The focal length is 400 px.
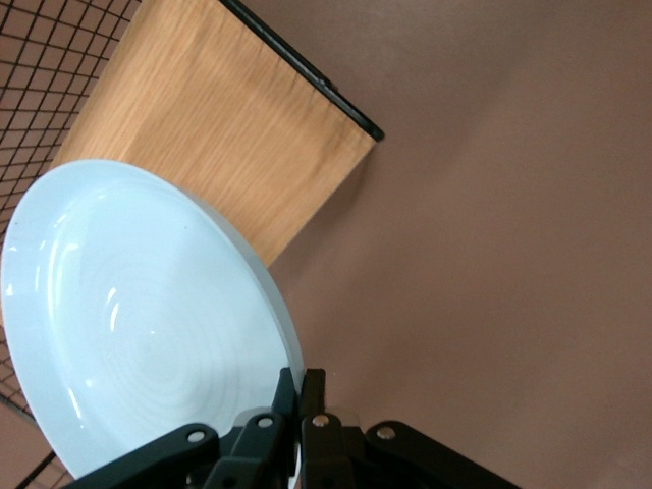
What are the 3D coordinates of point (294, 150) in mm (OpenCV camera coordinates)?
(-20, -57, 233)

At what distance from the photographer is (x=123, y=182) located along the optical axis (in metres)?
0.163

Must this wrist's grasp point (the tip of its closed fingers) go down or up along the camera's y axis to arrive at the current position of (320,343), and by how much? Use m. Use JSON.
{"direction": "down", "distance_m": 0.053}

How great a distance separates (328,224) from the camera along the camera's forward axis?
1.356 feet

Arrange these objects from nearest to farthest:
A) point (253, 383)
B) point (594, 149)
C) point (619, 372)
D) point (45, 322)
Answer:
point (253, 383) < point (45, 322) < point (594, 149) < point (619, 372)

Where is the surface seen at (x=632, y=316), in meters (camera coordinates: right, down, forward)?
(0.314, 0.073, 0.404)

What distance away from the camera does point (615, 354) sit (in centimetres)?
41.9

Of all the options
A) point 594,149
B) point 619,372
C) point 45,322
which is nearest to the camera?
point 45,322

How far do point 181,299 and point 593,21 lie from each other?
39.4cm

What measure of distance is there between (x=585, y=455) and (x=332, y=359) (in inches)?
12.58

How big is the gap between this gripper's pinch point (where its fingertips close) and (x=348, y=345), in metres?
0.297

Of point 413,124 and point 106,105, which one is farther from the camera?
point 413,124

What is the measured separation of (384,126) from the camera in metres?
0.378

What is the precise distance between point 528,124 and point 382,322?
0.246 m

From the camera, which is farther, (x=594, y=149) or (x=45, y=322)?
(x=594, y=149)

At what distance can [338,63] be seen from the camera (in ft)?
1.201

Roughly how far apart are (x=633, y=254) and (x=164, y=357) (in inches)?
16.92

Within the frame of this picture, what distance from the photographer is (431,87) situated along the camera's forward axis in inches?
14.27

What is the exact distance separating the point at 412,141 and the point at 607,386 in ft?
1.137

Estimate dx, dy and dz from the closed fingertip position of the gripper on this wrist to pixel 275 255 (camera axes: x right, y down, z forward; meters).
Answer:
(-0.023, -0.054, 0.089)

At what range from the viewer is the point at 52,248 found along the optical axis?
7.45 inches

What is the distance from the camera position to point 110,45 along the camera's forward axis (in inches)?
15.14

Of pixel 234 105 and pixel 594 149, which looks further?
pixel 594 149

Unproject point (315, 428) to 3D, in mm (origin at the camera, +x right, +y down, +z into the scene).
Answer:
(-4, 53, 113)

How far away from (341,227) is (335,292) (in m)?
0.075

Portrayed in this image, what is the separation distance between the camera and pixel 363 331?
44.6 cm

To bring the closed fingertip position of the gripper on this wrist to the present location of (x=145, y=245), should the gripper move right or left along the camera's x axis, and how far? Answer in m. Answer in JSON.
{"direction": "left", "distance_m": 0.071}
